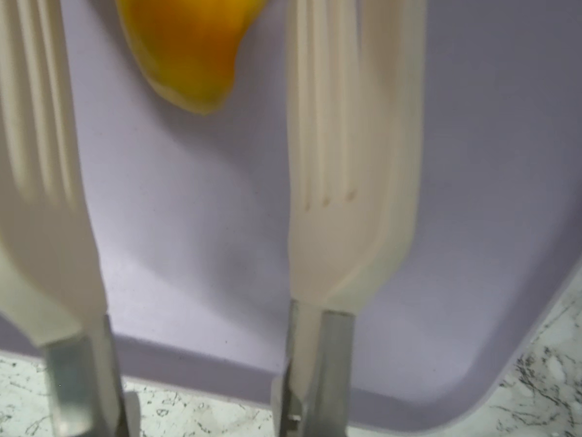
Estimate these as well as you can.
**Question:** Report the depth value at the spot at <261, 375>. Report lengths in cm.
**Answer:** ~14.7 cm

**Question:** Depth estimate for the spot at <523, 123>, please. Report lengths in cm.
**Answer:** ~14.3 cm

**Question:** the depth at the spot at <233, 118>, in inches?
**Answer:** ~4.3 in

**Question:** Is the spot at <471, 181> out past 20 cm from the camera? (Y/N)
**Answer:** N

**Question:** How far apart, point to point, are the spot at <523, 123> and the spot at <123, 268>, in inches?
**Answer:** ~6.2 in

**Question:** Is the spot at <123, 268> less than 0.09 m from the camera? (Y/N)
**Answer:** N

